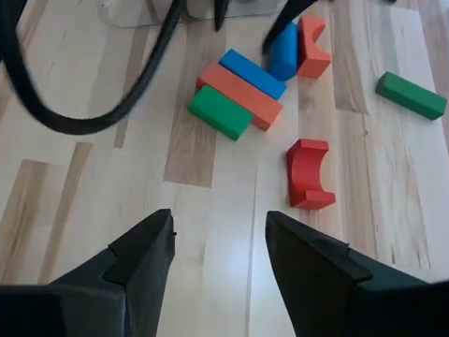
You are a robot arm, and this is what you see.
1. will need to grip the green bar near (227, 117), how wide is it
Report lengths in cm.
3 cm
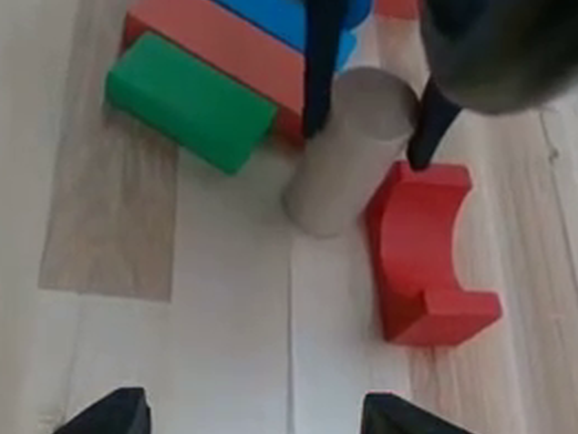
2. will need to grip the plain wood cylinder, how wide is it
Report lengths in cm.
3 cm
